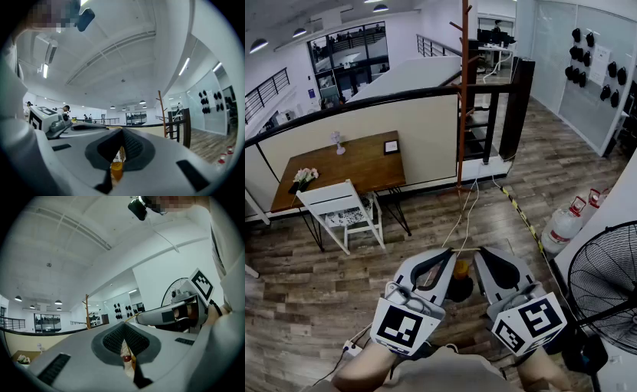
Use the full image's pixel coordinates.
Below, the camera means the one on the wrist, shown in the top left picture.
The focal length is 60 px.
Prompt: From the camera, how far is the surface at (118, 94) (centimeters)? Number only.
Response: 543.6

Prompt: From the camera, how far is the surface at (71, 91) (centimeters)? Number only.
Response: 364.8

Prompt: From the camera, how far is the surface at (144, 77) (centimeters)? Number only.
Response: 350.2

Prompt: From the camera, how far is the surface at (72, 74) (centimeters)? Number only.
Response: 239.6

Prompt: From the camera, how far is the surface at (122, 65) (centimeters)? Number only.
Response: 264.8

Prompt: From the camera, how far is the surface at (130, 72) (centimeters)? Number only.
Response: 313.5

